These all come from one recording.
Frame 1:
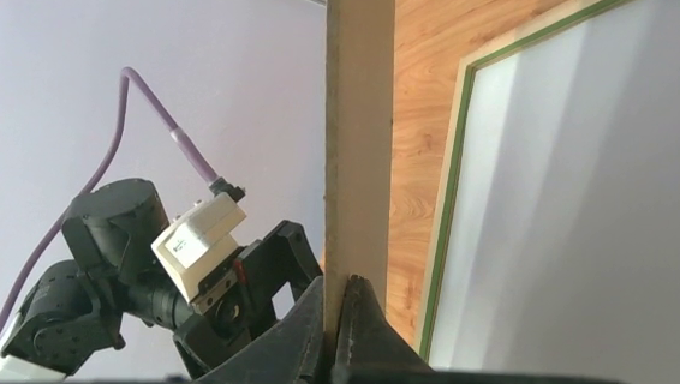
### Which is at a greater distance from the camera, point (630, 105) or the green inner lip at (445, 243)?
The green inner lip at (445, 243) is further away.

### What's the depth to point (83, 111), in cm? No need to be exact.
The camera is 82 cm from point (83, 111).

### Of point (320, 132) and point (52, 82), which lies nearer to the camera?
It's point (52, 82).

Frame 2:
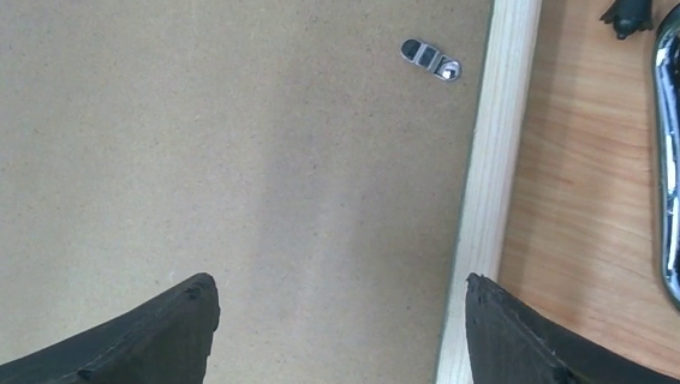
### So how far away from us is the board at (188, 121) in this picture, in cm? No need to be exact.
The depth is 23 cm.

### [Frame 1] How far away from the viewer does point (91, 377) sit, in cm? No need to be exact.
The camera is 86 cm from point (91, 377).

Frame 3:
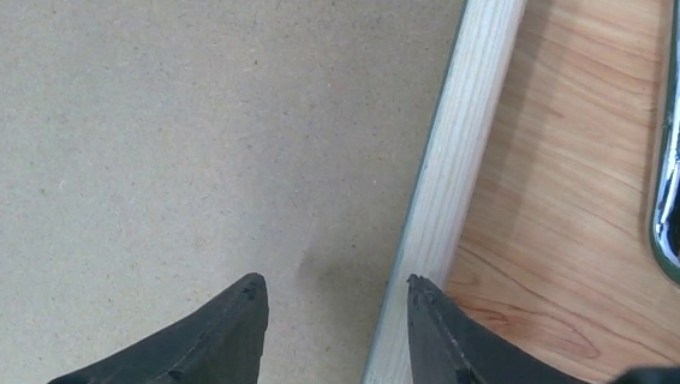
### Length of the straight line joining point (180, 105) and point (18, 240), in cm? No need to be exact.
I'd say 8 cm.

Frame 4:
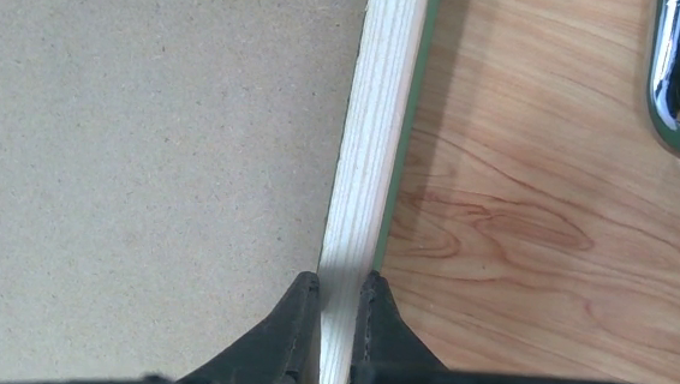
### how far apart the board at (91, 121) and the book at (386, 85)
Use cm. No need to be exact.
~10 cm

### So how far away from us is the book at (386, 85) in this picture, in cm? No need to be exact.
I'd say 14 cm.

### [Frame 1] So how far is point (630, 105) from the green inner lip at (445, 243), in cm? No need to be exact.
It comes to 22 cm.

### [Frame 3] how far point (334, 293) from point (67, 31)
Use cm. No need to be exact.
Just about 13 cm.

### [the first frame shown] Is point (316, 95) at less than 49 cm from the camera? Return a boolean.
False

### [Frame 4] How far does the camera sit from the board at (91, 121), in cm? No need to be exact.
Its depth is about 17 cm.

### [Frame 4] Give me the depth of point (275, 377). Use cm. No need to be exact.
About 8 cm from the camera.

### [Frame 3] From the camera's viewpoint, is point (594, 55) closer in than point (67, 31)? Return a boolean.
True

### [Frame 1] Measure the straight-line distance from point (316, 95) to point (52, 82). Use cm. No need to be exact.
Around 42 cm.

